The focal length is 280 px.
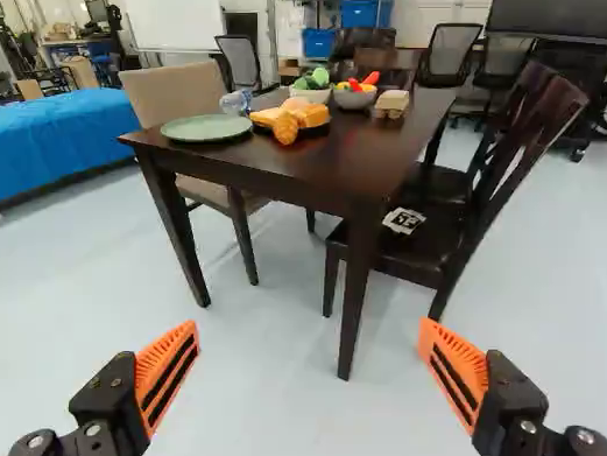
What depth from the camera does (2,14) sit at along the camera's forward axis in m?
5.126

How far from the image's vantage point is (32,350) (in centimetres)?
104.1

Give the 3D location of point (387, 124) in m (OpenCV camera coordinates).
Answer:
(0.262, -0.321, 0.912)

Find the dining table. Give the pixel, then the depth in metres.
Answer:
[333,167], 0.622 metres

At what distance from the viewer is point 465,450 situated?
743 millimetres

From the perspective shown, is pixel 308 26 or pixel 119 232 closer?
pixel 119 232

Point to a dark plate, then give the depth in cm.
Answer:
(322, 130), 85.6 cm

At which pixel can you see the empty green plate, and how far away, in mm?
(207, 127), 868 mm

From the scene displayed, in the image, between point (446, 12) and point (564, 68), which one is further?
point (446, 12)

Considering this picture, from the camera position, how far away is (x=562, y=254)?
1.443 metres

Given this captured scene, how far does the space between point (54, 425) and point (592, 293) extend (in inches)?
85.87

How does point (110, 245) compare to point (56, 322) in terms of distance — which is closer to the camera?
point (56, 322)

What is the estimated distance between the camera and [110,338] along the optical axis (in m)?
1.073

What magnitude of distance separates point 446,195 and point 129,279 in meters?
1.486

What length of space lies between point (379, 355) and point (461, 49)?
10.692ft

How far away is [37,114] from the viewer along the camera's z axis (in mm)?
1856

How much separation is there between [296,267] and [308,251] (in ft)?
0.471

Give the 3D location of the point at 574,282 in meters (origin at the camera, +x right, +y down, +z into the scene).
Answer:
(1.291, 0.260, 1.270)

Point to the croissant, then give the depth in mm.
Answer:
[286,130], 728 mm

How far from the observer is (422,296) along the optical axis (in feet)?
4.110

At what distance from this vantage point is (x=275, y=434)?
786mm
